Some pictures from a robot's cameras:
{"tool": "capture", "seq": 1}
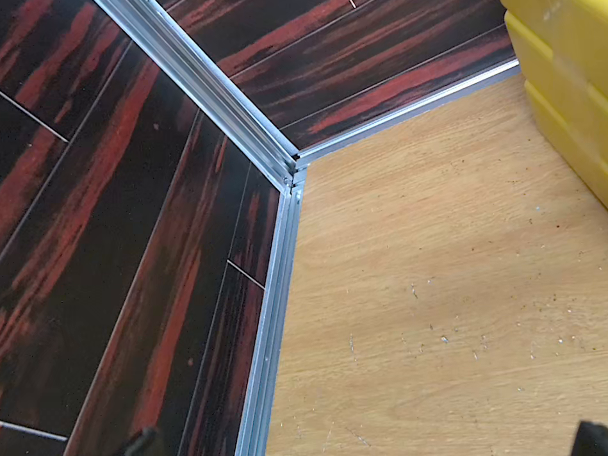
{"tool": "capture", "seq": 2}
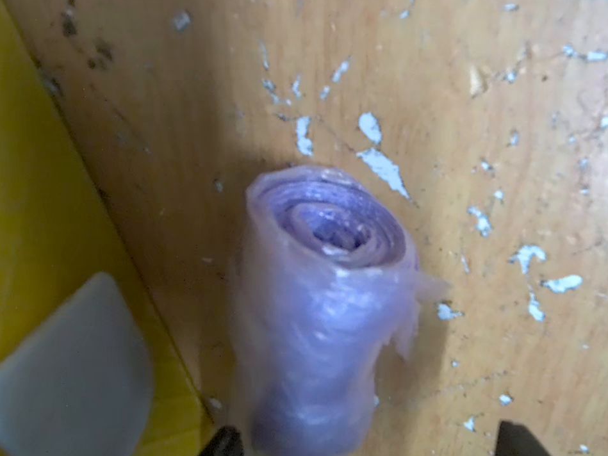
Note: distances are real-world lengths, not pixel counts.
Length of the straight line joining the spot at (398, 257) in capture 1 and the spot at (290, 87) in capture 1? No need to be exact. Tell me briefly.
About 28 cm, straight-line.

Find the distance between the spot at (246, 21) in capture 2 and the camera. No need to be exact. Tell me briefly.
The depth is 9 cm.

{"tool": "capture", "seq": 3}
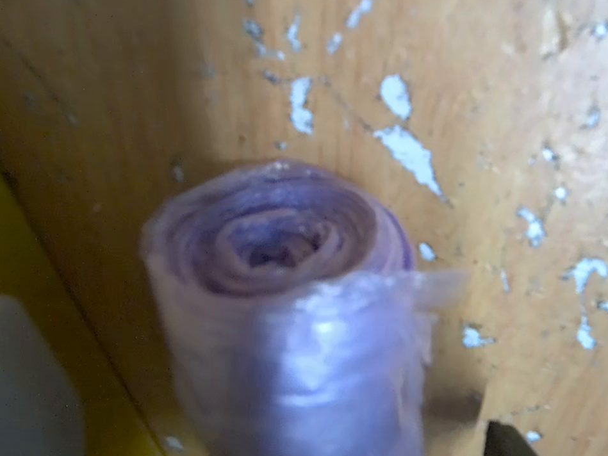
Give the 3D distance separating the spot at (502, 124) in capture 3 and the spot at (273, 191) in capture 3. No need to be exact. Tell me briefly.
Looks like 4 cm.

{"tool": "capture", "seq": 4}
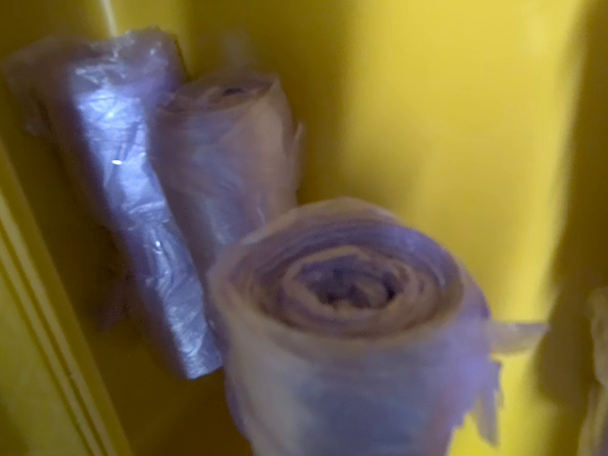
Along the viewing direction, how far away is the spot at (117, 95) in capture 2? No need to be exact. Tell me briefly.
10 cm.

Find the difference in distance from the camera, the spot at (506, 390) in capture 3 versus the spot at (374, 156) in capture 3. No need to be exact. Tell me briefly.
It's 2 cm deeper.

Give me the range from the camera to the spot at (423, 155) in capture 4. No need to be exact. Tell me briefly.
The spot at (423, 155) in capture 4 sits about 11 cm away.

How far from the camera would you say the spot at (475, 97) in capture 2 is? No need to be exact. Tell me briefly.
About 8 cm.

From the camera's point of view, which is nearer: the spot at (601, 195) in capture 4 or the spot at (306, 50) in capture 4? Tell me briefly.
That's the spot at (601, 195) in capture 4.

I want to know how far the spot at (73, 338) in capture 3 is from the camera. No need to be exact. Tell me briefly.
Roughly 10 cm from the viewpoint.

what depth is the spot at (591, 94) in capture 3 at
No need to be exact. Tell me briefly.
The spot at (591, 94) in capture 3 sits about 6 cm away.

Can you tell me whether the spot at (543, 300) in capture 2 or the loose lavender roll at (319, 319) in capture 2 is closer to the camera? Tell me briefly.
I'd say the loose lavender roll at (319, 319) in capture 2.

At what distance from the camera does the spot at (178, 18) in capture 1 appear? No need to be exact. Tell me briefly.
It's 55 cm away.

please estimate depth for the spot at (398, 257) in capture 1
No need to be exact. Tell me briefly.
It's roughly 47 cm from the lens.

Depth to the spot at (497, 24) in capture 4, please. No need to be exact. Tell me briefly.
I'd say 8 cm.

